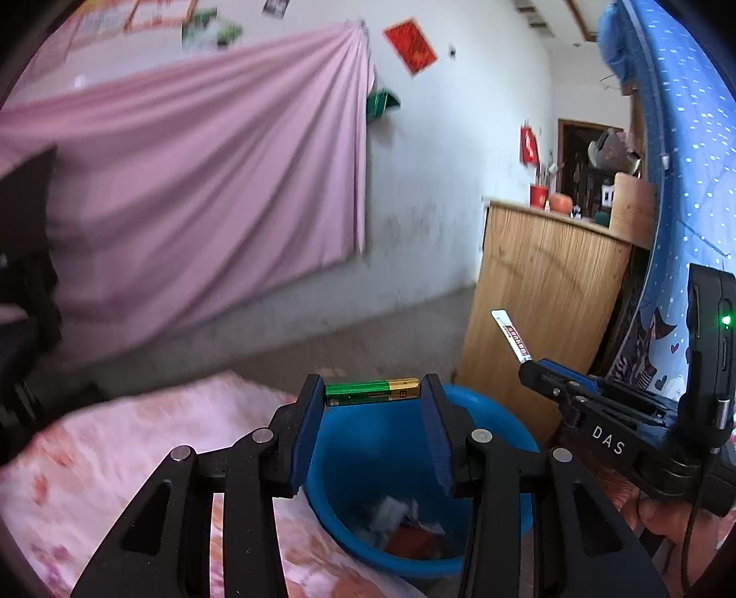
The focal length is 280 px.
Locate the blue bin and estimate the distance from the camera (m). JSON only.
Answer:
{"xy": [341, 465], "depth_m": 0.310}

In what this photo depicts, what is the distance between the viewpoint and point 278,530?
0.486 feet

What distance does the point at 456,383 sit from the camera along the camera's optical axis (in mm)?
893

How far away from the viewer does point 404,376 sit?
43.76 inches

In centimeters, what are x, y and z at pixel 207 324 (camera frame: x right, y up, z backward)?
(-63.3, -5.7, -97.3)

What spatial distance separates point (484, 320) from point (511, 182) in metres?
1.969

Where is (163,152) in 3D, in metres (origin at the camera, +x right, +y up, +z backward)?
(-0.656, 0.500, -0.611)

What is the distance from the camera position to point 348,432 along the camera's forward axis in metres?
0.325

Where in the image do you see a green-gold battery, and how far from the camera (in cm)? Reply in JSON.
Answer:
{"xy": [373, 391], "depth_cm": 11.8}

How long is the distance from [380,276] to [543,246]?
3.164 ft

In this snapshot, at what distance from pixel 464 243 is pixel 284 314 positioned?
134.0cm

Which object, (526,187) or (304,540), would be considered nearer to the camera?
(304,540)

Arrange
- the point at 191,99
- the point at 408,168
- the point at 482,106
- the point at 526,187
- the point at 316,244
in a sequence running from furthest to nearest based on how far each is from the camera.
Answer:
the point at 526,187, the point at 482,106, the point at 408,168, the point at 316,244, the point at 191,99

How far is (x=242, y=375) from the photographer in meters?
1.029

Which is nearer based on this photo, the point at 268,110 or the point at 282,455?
the point at 282,455

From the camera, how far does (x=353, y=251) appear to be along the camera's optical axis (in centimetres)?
120.6

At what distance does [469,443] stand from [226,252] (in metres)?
0.977

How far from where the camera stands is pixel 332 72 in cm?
82.6

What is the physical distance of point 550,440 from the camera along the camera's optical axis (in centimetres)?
65.1
